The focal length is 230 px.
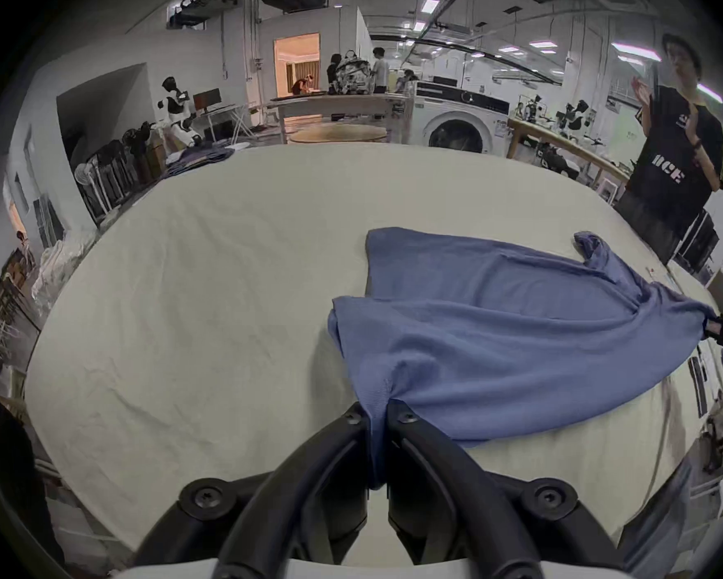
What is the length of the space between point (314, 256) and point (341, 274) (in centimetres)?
5.4

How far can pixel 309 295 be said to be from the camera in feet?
0.909

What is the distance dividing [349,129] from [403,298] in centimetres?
177.7

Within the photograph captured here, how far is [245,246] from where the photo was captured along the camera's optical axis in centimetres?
33.8

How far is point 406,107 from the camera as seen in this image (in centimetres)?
111.2

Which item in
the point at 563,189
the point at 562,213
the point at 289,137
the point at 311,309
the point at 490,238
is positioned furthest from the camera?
the point at 289,137

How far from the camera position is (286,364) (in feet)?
0.719

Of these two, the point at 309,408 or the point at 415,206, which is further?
the point at 415,206

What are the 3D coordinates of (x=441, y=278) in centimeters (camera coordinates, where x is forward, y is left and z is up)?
(28.8, -10.1, 1.5)

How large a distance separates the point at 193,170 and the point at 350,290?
32.42 inches

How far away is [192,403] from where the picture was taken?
0.591ft

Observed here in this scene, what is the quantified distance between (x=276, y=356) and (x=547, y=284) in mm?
349

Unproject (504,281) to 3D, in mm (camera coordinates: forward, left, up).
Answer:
(281, -193, 13)

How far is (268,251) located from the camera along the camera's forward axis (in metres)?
0.330

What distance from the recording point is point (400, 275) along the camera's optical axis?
29.4 cm

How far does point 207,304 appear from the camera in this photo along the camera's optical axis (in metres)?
0.263

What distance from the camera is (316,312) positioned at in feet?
0.858

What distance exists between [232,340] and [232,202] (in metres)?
0.349

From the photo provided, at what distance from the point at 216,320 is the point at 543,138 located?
6.079ft

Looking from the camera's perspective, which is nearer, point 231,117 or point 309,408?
point 309,408

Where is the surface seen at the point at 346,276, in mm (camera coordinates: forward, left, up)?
(299, 19, 16)

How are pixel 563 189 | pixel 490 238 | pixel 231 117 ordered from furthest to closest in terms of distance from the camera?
pixel 231 117 → pixel 563 189 → pixel 490 238

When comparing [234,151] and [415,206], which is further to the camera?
[234,151]
